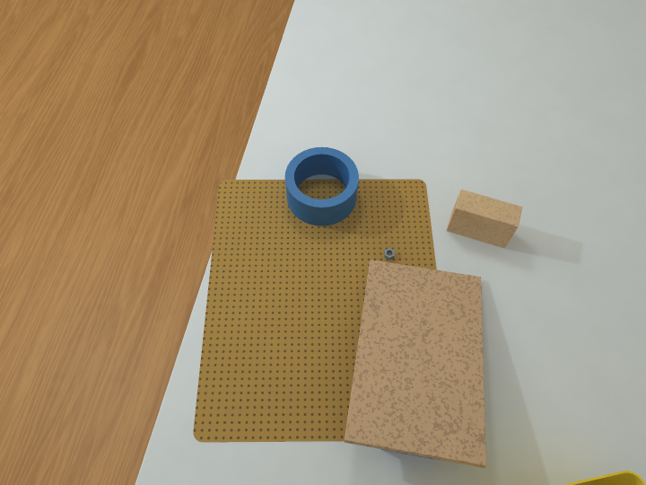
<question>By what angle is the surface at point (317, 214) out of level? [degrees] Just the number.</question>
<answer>90</answer>
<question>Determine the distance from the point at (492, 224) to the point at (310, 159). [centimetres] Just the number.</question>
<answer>26.2</answer>
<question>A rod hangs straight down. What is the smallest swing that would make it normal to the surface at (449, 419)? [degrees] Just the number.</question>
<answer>11</answer>
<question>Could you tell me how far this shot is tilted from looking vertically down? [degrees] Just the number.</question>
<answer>29</answer>
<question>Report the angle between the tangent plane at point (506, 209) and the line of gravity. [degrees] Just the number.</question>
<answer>90</answer>
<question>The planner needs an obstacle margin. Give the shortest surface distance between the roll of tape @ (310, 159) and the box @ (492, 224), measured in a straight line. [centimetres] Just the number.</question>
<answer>13.3</answer>
